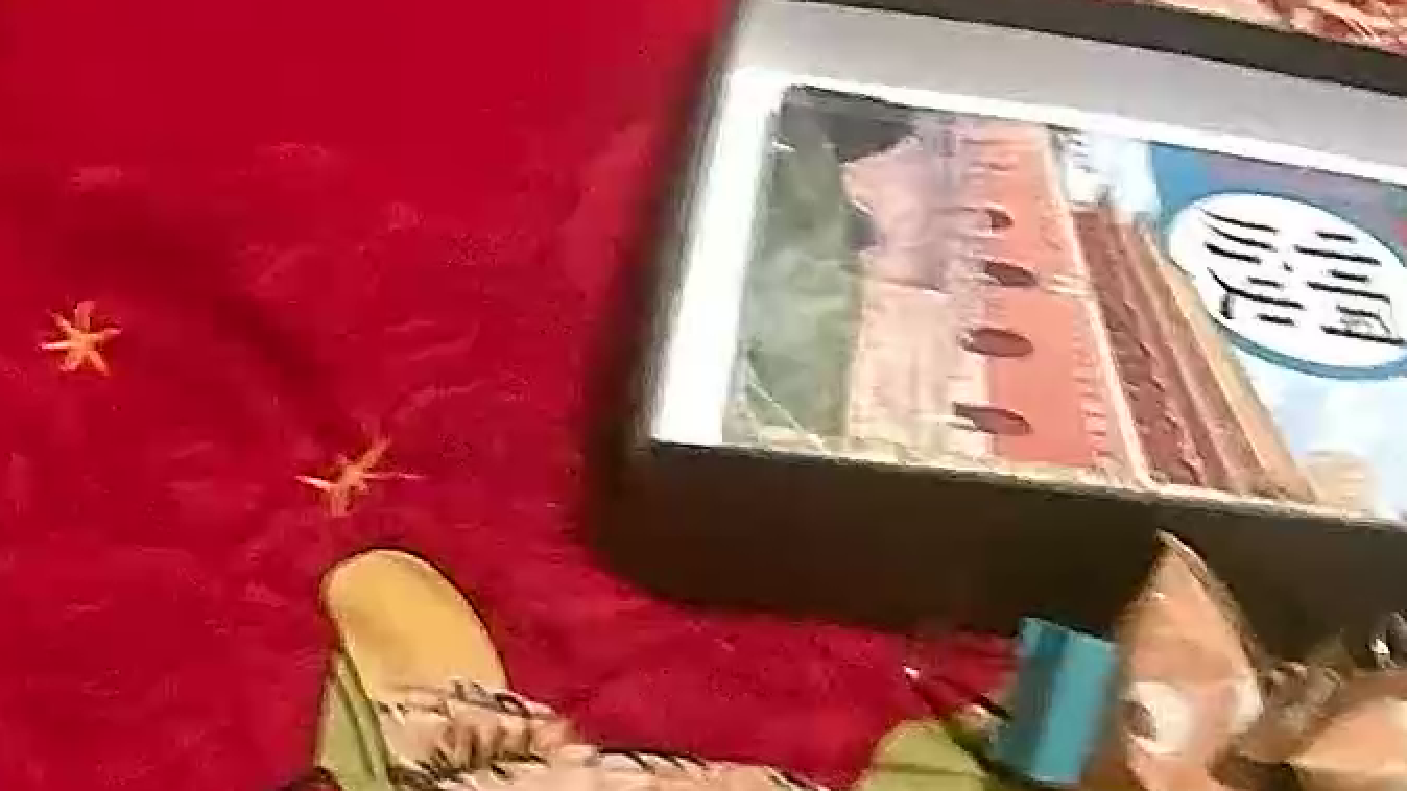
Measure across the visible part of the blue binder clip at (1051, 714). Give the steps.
Actual size ~ 2.9 cm
Opposite edges: (1032, 787), (1075, 628)
Size in the image = sqrt((1075 - 1032)**2 + (787 - 628)**2) = 165 px
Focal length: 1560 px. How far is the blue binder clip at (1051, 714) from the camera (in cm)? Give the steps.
Distance = focal length * actual size / size in the image = 1560 * 2.9 / 165 = 27.4 cm
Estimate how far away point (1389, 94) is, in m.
0.426
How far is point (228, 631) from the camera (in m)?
0.287
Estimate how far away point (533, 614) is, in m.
0.295
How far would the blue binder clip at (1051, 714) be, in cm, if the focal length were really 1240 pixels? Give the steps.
Distance = focal length * actual size / size in the image = 1240 * 2.9 / 165 = 21.8 cm
